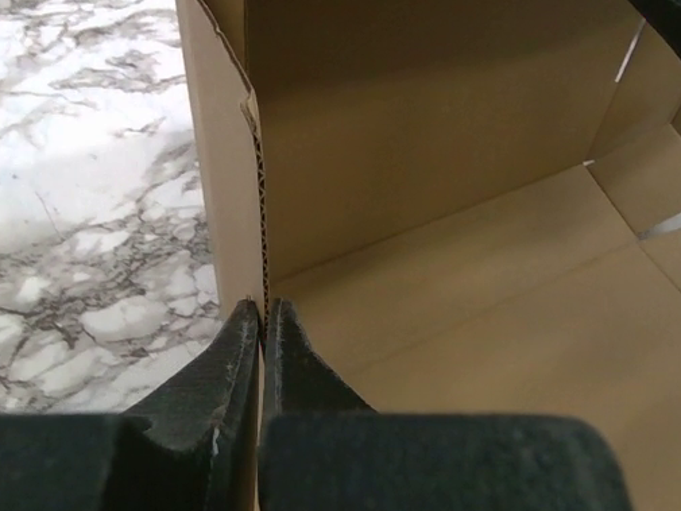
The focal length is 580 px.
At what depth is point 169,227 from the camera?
1.032 feet

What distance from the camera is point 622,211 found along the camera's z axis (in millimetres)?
383

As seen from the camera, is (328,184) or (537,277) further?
(537,277)

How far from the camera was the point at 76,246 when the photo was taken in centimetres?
29.4

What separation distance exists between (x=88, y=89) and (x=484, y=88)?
0.241 m

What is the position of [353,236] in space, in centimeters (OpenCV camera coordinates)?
(0.7, -1.0, 31.5)

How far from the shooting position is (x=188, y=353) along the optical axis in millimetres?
278

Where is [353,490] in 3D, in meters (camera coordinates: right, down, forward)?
(0.001, 0.013, 0.032)

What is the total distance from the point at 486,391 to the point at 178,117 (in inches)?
9.48

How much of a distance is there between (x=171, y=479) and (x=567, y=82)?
325mm

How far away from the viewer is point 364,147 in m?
0.274

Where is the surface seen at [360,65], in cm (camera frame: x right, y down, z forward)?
(0.8, -7.8, 23.9)

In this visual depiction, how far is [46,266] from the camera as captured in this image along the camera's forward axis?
28.4 centimetres

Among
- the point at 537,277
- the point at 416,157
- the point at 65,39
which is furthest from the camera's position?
the point at 65,39

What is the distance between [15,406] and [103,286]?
0.068 meters

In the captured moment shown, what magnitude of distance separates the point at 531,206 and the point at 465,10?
0.511 feet

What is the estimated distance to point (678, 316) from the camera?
0.345 m

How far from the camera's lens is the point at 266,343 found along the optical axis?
11.4cm

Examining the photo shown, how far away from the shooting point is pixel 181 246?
0.310 m

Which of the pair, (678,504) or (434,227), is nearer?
(678,504)

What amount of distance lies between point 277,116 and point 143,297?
0.391 feet

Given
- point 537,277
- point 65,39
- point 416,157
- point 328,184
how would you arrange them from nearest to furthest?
point 328,184
point 416,157
point 537,277
point 65,39
